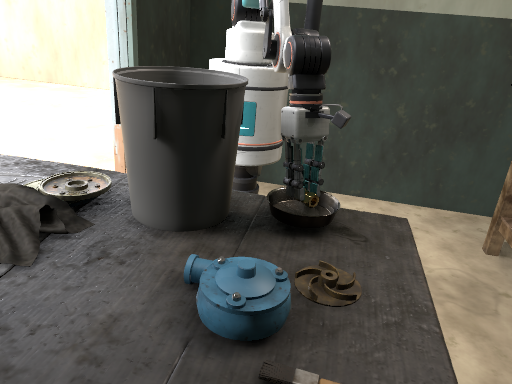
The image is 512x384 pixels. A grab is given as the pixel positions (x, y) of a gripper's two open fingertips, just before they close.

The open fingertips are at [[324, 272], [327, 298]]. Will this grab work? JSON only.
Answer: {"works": true}

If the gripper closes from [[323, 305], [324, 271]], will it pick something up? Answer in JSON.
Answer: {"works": true}

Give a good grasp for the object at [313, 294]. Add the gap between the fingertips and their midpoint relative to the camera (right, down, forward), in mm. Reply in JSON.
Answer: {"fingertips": [[349, 274], [351, 307]], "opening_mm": 85, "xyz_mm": [143, 149, 605]}

